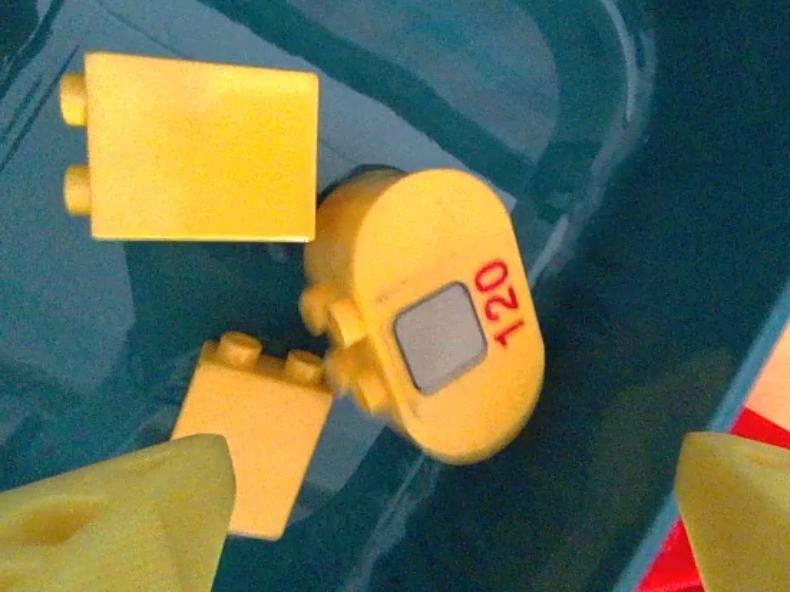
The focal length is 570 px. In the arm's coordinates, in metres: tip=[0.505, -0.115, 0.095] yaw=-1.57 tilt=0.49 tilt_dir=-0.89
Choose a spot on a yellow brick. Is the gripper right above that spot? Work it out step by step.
Yellow brick: at (202, 148)
Spot straight below the gripper: (408, 406)
Offset right in the image ≈ -0.036 m
Offset up in the image ≈ 0.052 m
Image right, in the arm's axes = (cos(yaw), sin(yaw)) = (cos(-1.57), sin(-1.57)) = (0.001, -1.000)
Image up, in the arm's axes = (-sin(yaw), cos(yaw)) = (1.000, 0.001)
Move = offset right × image right + offset up × image up = -0.036 × (0.001, -1.000) + 0.052 × (1.000, 0.001) = (0.052, 0.036) m
New position = tip + move = (0.505, -0.115) + (0.052, 0.036) = (0.557, -0.079) m
Length of the move = √(0.052² + 0.036²) = 0.063 m
Lined up (within 0.02 m)? 0.063 ≥ 0.02, so no
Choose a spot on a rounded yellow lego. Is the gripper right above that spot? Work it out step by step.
Rounded yellow lego: at (419, 298)
Spot straight below the gripper: (408, 406)
Offset right in the image ≈ 0.003 m
Offset up in the image ≈ 0.022 m
Image right, in the arm's axes = (cos(yaw), sin(yaw)) = (cos(-1.57), sin(-1.57)) = (0.001, -1.000)
Image up, in the arm's axes = (-sin(yaw), cos(yaw)) = (1.000, 0.001)
Move = offset right × image right + offset up × image up = 0.003 × (0.001, -1.000) + 0.022 × (1.000, 0.001) = (0.022, -0.003) m
New position = tip + move = (0.505, -0.115) + (0.022, -0.003) = (0.527, -0.118) m
Length of the move = √(0.022² + (-0.003)²) = 0.022 m
Lined up (within 0.02 m)? 0.022 ≥ 0.02, so no
